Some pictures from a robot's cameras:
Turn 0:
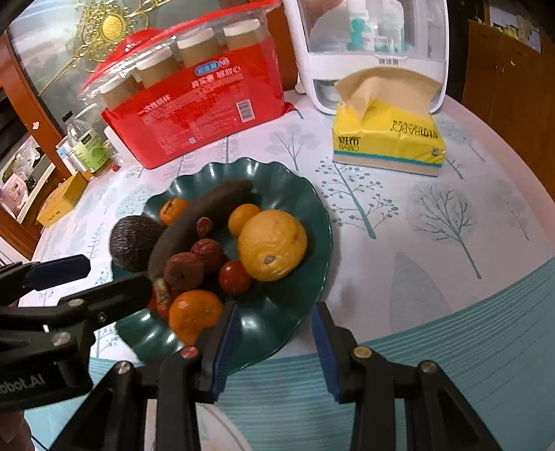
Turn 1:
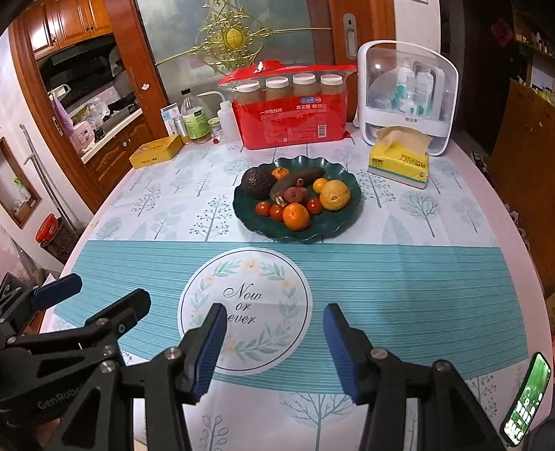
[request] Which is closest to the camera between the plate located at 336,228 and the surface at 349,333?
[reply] surface at 349,333
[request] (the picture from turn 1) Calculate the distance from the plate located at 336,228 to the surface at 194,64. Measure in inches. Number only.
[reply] 28.3
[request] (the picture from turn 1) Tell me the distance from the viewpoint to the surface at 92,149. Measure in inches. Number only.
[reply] 42.7
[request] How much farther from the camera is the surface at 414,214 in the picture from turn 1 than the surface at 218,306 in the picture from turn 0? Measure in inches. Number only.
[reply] 8.8
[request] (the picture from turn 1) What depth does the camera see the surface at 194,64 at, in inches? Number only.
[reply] 24.0
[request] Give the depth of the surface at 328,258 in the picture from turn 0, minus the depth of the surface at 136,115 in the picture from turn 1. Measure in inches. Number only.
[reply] -51.7
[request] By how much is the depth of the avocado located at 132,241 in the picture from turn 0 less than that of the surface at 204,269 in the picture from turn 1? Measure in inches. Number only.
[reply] 6.7
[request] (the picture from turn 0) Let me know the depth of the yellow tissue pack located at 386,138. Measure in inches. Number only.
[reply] 8.6
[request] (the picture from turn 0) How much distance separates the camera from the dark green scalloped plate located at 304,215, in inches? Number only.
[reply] 8.1
